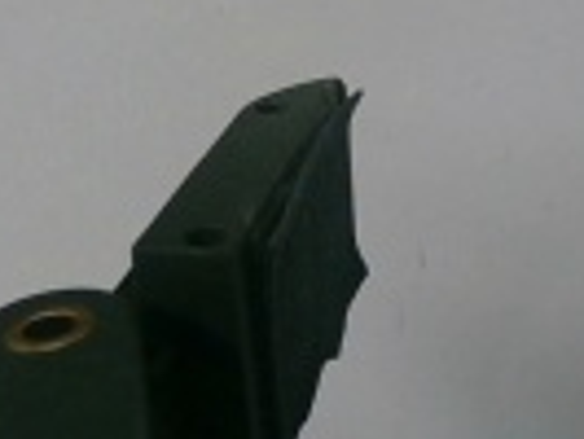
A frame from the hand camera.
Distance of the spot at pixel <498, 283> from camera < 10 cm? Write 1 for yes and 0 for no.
0
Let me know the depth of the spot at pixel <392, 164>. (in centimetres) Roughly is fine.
roughly 16 cm
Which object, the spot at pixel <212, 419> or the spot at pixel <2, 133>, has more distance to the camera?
the spot at pixel <2, 133>
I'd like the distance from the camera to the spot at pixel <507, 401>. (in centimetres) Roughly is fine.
roughly 13 cm
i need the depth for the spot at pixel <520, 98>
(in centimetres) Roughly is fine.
roughly 16 cm
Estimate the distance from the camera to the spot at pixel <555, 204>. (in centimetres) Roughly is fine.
roughly 15 cm
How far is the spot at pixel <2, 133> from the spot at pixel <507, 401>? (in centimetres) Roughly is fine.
roughly 12 cm
